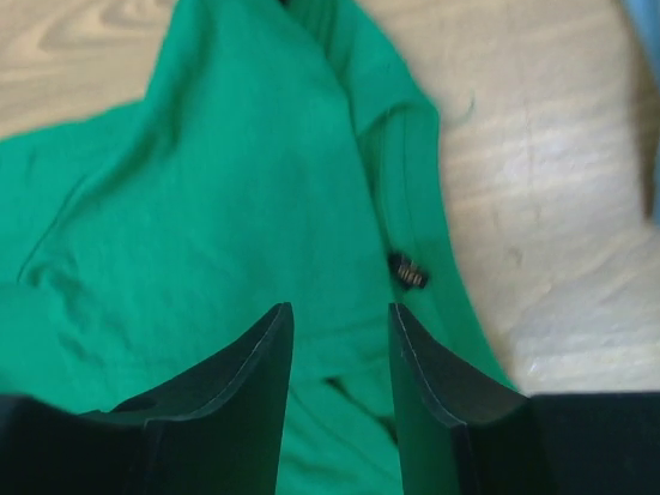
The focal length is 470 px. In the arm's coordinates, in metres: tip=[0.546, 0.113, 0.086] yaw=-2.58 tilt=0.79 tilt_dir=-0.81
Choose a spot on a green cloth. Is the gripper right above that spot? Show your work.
Green cloth: pixel (140, 229)
Where the gripper would land: (371, 283)
Error right in the image: about -0.113 m
Error up in the image: about 0.025 m
Image right, in the arm's axes = (cos(yaw), sin(yaw)) = (cos(-2.58), sin(-2.58)) = (-0.846, -0.533)
Image up, in the arm's axes = (-sin(yaw), cos(yaw)) = (0.533, -0.846)
Move = error right * image right + error up * image up = -0.113 * (-0.846, -0.533) + 0.025 * (0.533, -0.846) = (0.109, 0.039) m
Target = tip + move = (0.546, 0.113) + (0.109, 0.039) = (0.655, 0.152) m
Distance to move = sqrt(0.109^2 + 0.039^2) = 0.116 m
Lined up (within 0.02 m)? 0.116 >= 0.02, so no
